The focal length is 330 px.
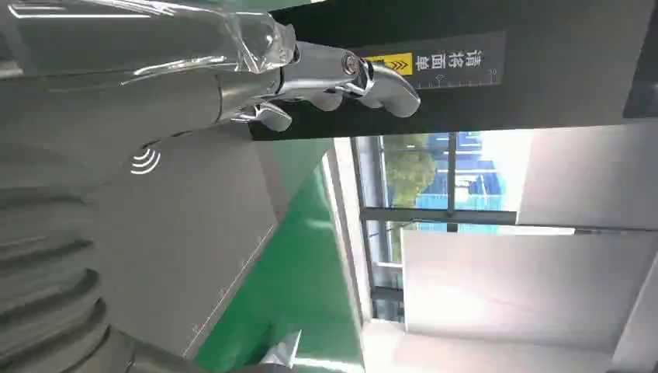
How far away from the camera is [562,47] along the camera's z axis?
0.27m

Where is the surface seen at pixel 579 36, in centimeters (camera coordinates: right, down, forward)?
(19.4, -12.0, 26.0)

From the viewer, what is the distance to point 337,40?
32.2 centimetres

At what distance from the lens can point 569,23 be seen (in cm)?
25.9

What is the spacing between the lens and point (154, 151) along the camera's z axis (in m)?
0.28

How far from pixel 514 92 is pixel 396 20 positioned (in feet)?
0.41

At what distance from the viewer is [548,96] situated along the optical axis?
288 mm

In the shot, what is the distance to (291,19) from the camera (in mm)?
324

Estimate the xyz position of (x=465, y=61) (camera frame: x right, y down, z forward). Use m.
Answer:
(0.117, -0.114, 0.297)

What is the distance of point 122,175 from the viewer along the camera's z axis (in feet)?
0.82

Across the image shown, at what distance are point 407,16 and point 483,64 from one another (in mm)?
80

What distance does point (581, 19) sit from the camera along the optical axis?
0.26m

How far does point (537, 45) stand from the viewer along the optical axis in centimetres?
27.3

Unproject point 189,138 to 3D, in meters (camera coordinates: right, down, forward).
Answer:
(-0.139, -0.048, 0.318)
